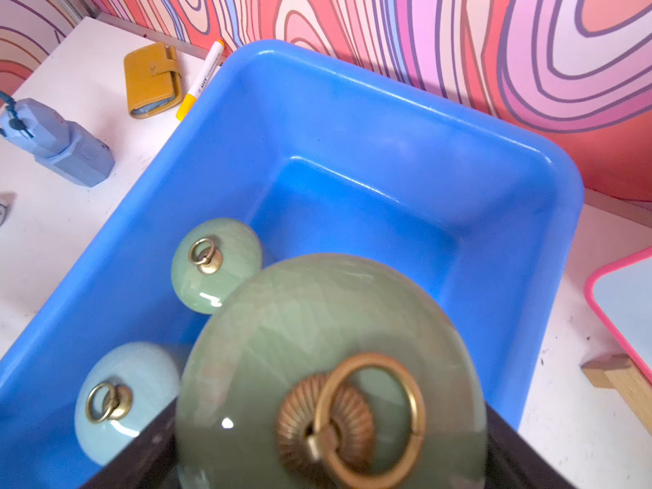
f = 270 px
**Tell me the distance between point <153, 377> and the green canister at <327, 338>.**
Roughly 20.9 cm.

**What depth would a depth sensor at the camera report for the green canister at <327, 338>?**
6.4 cm from the camera.

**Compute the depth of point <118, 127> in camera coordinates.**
The camera is 40.7 cm from point <118, 127>.

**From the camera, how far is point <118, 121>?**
It's roughly 41.0 cm from the lens.

